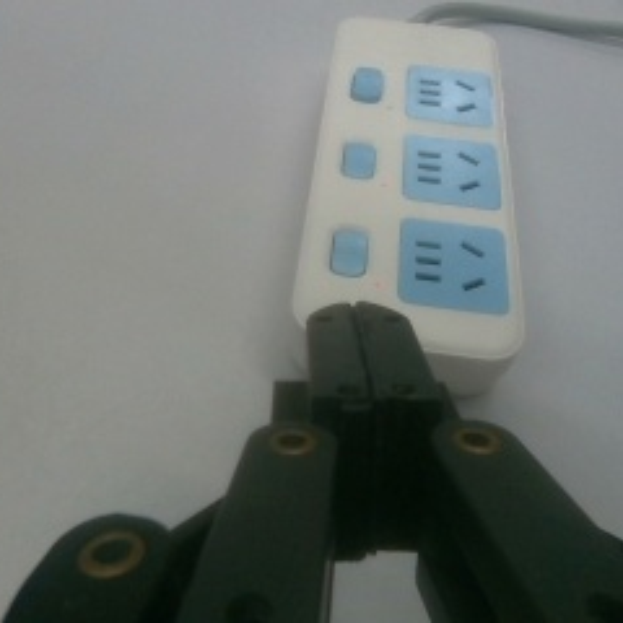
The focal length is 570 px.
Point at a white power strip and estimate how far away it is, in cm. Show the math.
Position in the image: (408, 247)
Opposite edges: (313, 190), (511, 218)
Size in the image = sqrt((511 - 313)^2 + (218 - 190)^2) = 200 px
Real size ≈ 6.8 cm
Distance from the camera = focal length * real size / size in the image = 570 * 6.8 / 200 = 19.4 cm
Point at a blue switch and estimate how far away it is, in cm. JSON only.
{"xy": [351, 240], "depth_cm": 18.3}
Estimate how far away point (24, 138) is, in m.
0.242
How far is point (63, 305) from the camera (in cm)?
19.9
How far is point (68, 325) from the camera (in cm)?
19.5
